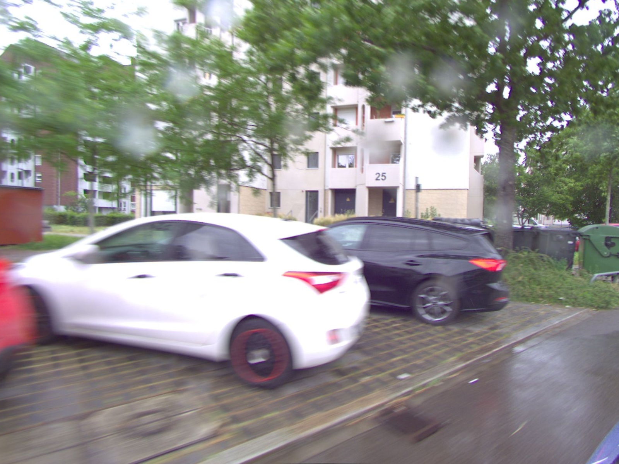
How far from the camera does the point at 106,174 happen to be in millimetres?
12339

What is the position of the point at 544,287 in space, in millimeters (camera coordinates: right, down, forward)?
(4537, 1023, 7241)

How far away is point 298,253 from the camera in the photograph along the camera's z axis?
3488 mm

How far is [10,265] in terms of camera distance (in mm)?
3043

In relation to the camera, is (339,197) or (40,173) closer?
(339,197)

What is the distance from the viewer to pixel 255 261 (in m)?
3.52

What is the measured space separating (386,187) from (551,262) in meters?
15.6

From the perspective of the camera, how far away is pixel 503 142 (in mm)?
8515

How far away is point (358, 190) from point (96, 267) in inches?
830

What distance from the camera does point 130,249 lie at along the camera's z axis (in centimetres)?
386

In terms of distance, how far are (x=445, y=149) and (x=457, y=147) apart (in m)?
0.74

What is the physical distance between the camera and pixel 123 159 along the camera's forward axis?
11.2 metres

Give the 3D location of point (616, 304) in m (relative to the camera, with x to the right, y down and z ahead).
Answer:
(5.62, 1.27, 6.79)

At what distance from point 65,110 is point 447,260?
5.90m

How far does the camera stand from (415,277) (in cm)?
554

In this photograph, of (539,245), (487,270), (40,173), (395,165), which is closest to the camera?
(487,270)

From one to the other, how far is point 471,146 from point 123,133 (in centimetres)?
2319

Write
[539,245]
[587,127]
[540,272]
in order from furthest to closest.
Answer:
[587,127], [539,245], [540,272]

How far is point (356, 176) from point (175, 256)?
2159 centimetres

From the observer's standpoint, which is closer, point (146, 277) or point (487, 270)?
point (146, 277)

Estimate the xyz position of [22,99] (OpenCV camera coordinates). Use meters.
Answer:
(-3.44, -1.54, 4.75)

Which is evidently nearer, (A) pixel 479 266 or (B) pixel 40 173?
(A) pixel 479 266

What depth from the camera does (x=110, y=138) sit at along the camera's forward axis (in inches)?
383
